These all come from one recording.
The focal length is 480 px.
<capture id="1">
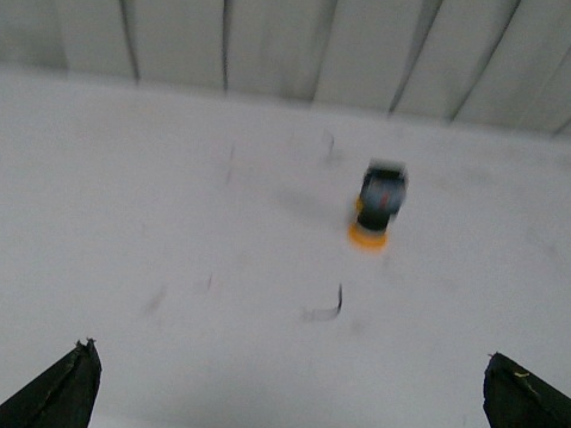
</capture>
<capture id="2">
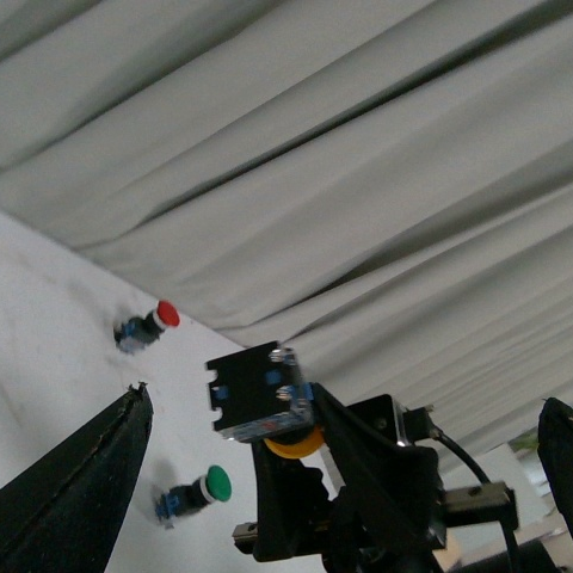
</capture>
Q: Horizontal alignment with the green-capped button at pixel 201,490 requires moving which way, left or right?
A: Left
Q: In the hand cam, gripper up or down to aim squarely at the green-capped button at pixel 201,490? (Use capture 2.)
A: Down
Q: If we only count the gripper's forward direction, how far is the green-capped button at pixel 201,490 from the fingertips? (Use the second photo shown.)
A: Approx. 23.7 cm
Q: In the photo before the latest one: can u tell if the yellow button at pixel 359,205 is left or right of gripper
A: Right
